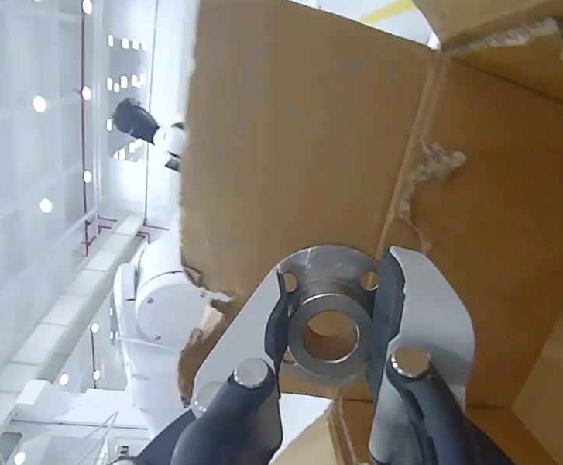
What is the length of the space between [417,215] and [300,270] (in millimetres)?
88

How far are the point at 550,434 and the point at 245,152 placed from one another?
0.890 feet

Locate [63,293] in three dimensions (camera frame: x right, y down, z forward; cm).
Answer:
(-345.2, 96.8, 624.7)

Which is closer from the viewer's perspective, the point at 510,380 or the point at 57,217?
the point at 510,380

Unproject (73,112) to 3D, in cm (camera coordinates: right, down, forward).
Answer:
(-331.6, -189.7, 661.7)

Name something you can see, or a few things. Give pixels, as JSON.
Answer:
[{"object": "steel flange", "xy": [324, 323]}]

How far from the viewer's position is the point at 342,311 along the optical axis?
0.403ft

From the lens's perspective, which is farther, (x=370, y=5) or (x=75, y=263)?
(x=75, y=263)

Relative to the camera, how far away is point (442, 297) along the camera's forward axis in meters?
0.099

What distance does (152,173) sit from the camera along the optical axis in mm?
7378

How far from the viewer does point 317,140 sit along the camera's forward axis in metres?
0.175

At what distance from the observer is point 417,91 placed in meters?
0.166

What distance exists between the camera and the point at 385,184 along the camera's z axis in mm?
181

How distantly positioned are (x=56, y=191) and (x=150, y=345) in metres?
6.923

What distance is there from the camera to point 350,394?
232 mm

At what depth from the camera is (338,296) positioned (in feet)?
0.400

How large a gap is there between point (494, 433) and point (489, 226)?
15.4 cm

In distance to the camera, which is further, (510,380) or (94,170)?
(94,170)
